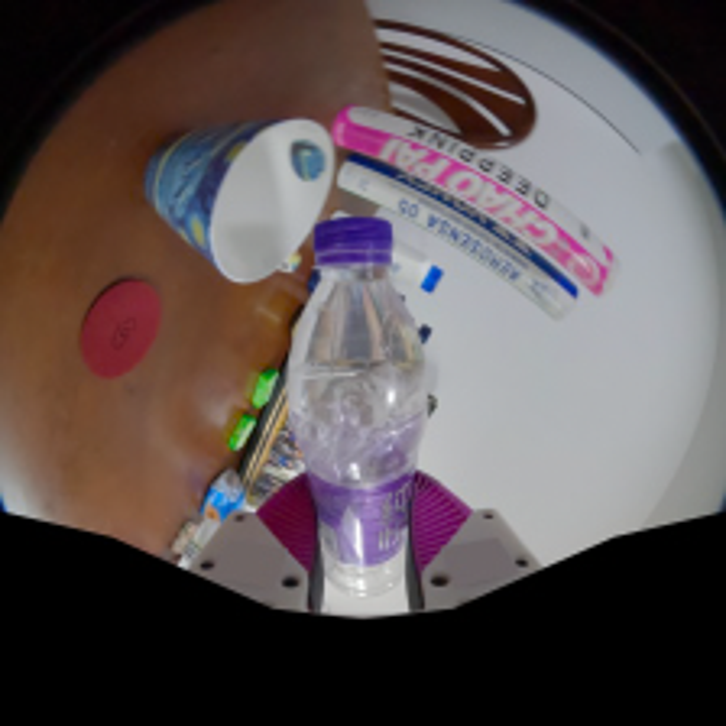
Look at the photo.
pixel 176,481 to pixel 163,209 dist (centimetres) = 44.8
far object pixel 163,209 vs pixel 260,228 = pixel 260,228
relative depth pixel 166,426 wrt pixel 205,231 (centimetres) = 20.1
real distance pixel 205,231 to pixel 260,228 (centimetres) = 7.3
pixel 293,157 distance to camera (centimetres) = 13.6
pixel 575,247 camera depth (centimetres) = 22.4
